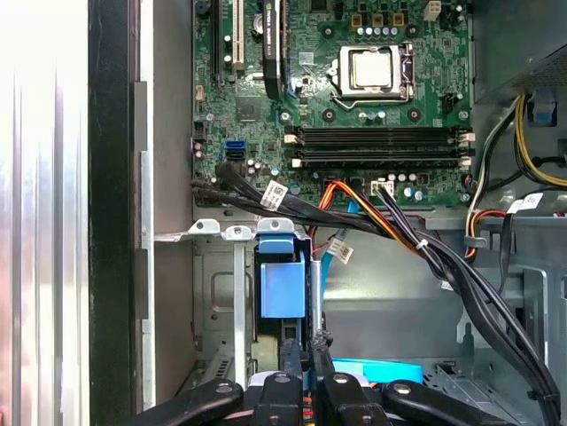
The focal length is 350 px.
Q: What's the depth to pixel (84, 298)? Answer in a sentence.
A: Seen from the camera, pixel (84, 298) lies at a depth of 32.7 centimetres.
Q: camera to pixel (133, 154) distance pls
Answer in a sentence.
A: By my estimate, pixel (133, 154) is 15.5 centimetres from the camera.
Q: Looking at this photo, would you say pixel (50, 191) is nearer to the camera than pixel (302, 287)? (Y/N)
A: N
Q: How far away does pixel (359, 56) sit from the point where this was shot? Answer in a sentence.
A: Measured from the camera, pixel (359, 56) is 30.6 centimetres away.
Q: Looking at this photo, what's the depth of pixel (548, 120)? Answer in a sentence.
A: From the viewpoint of this photo, pixel (548, 120) is 31.8 centimetres away.
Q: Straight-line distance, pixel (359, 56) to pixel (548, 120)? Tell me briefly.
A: Straight-line distance, pixel (359, 56) to pixel (548, 120): 18.5 centimetres.
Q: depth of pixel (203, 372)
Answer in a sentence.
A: The estimated depth of pixel (203, 372) from the camera is 29.4 centimetres.
